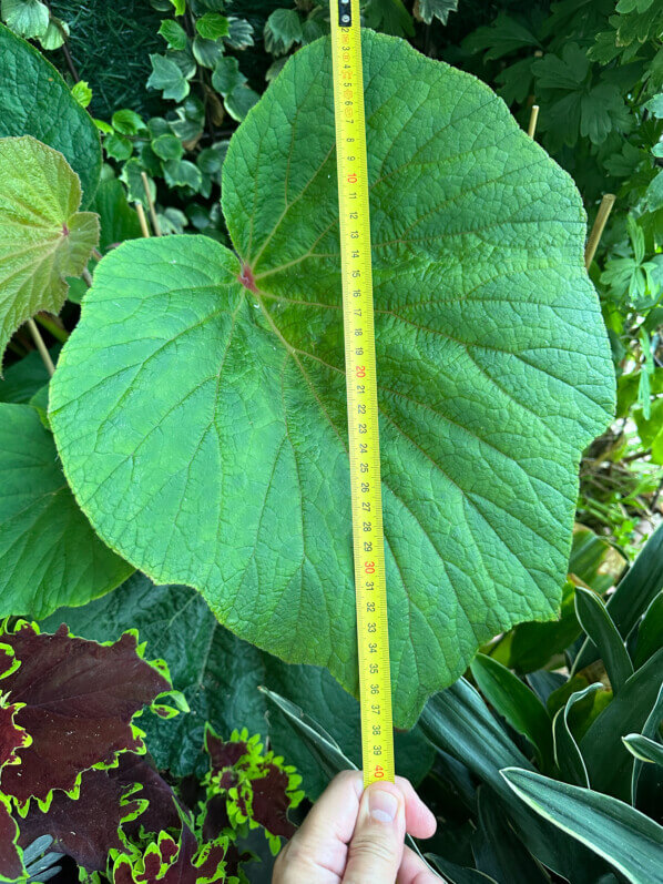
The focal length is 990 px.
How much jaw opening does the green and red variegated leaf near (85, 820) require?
roughly 71 mm

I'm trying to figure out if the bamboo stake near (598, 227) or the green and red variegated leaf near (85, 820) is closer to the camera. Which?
the green and red variegated leaf

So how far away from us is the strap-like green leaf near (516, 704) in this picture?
roughly 608 mm

